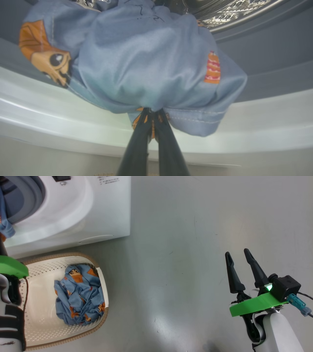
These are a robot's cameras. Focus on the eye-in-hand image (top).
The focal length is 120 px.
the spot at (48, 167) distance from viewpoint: 11 inches
